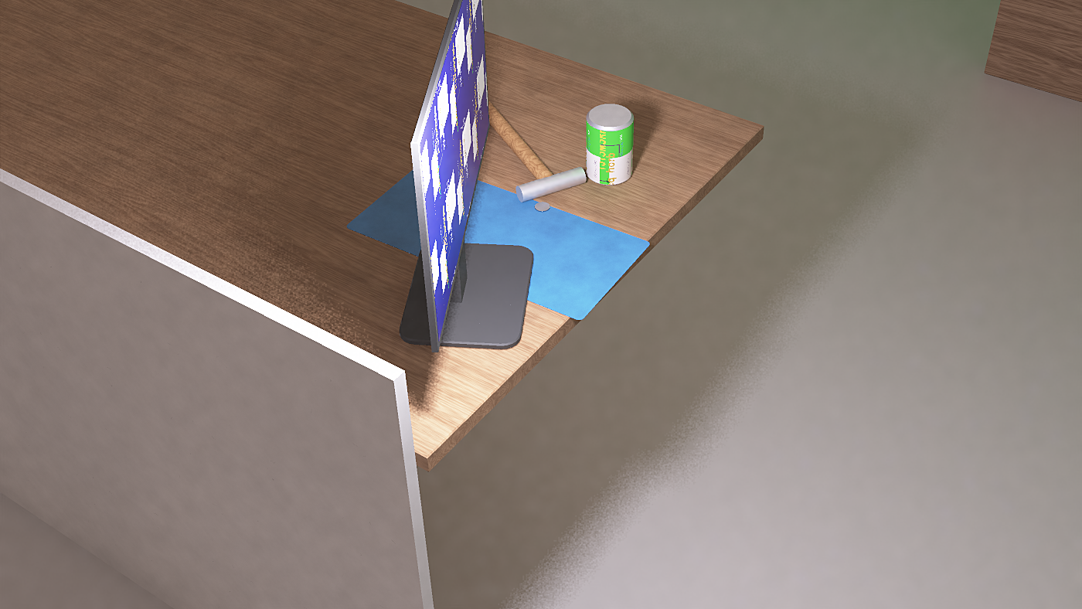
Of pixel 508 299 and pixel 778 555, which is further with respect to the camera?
pixel 778 555

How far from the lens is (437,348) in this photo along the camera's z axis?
5.313ft

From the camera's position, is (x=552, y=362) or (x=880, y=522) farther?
(x=552, y=362)

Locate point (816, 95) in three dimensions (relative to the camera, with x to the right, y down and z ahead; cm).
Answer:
(75.9, -57.6, 363.3)

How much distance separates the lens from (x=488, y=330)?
182.1 centimetres

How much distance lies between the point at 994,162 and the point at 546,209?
1.778 metres

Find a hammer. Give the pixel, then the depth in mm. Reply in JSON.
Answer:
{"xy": [533, 163], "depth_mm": 2096}

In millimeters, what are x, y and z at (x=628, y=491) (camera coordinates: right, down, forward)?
(171, 364, 2573)

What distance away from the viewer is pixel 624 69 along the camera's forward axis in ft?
12.330

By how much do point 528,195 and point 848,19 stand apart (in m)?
2.226

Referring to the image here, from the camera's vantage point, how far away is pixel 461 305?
186.2cm

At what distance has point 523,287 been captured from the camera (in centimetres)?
188.8

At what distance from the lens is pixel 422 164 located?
1.452 meters

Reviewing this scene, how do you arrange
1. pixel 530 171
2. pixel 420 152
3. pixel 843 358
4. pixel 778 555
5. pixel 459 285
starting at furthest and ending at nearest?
pixel 843 358, pixel 778 555, pixel 530 171, pixel 459 285, pixel 420 152

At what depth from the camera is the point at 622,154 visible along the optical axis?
205.1 centimetres

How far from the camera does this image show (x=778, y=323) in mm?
2931

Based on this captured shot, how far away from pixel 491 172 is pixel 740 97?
5.493 ft

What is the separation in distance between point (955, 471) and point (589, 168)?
1.049m

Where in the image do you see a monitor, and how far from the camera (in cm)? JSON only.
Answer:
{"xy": [447, 204], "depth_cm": 163.9}
